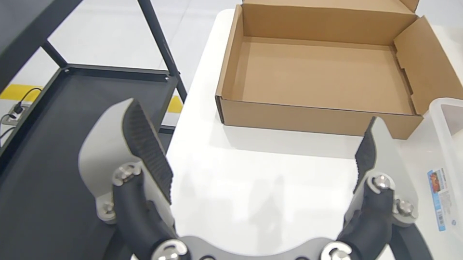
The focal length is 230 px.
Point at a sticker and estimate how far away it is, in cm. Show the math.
Location: (445, 207)
Edge pixels: (437, 169), (449, 226)
Apparent size = sqrt((449 - 437)^2 + (226 - 169)^2) = 58 px
Real size ≈ 5.5 cm
Depth = focal length * real size / apparent size = 230 * 5.5 / 58 = 21.8 cm
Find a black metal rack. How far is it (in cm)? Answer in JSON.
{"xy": [30, 222], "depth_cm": 47.3}
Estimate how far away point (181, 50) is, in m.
1.284
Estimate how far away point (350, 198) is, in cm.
28.2
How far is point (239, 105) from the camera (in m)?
0.294
